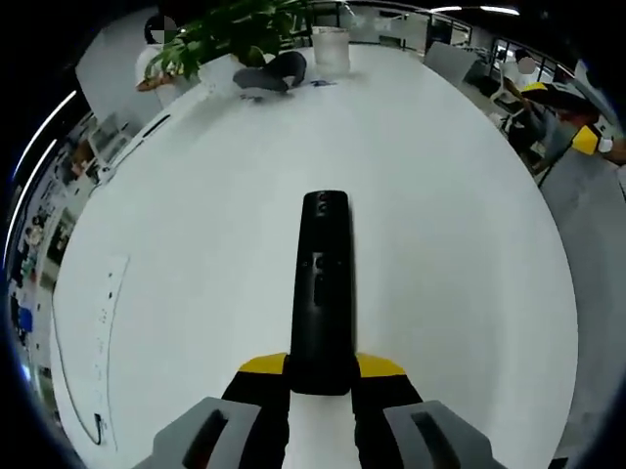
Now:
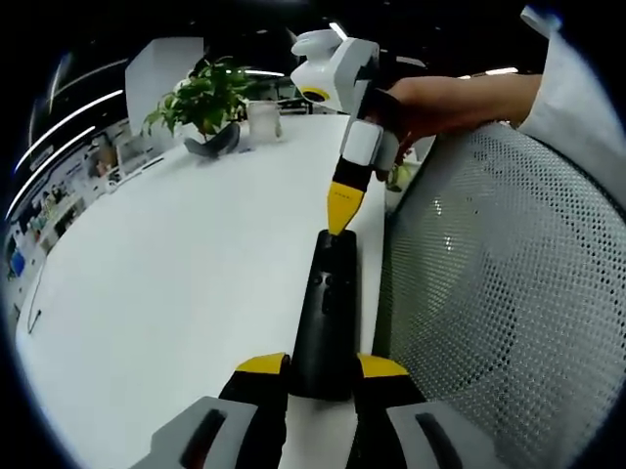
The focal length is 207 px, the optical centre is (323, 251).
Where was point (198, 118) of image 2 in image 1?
[241, 46]
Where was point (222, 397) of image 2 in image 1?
on the gripper
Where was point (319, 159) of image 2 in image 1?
[436, 105]
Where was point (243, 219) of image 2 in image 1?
[467, 188]
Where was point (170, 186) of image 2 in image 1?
[245, 134]
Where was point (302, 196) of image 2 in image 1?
[483, 159]
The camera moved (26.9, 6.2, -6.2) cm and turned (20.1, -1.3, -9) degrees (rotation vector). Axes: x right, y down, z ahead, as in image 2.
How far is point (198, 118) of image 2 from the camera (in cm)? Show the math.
In image 1: (241, 46)
Lens distortion: too large to triangulate
Depth by eye ~ 43.4 cm
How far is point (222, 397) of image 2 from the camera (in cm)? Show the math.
In image 1: it moves with the camera, so can't triangulate
Depth by eye ~ 5.7 cm
